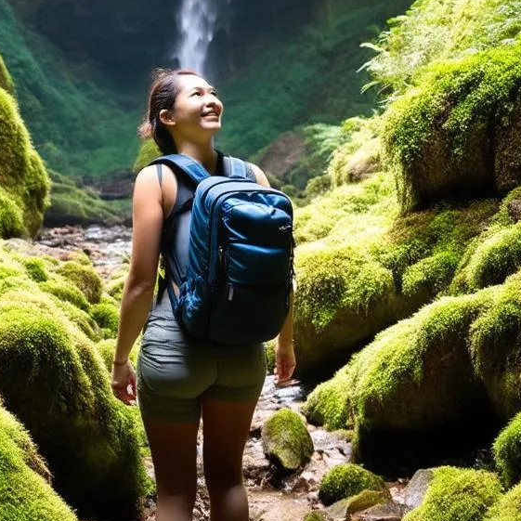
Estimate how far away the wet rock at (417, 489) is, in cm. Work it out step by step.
Edge pixels: (430, 468), (409, 510)
Physical size: about 23.1 cm
Size in the image = sqrt((430 - 409)^2 + (510 - 468)^2) = 47 px
Focal length: about 680 px
Distance = focal length * physical size / size in the image = 680 * 23.1 / 47 = 334.2 cm
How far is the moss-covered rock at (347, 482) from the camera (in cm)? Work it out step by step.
Edge pixels: (318, 496), (380, 478)
Physical size: about 34.7 cm
Size in the image = sqrt((380 - 318)^2 + (496 - 478)^2) = 65 px
Distance = focal length * physical size / size in the image = 680 * 34.7 / 65 = 363.0 cm
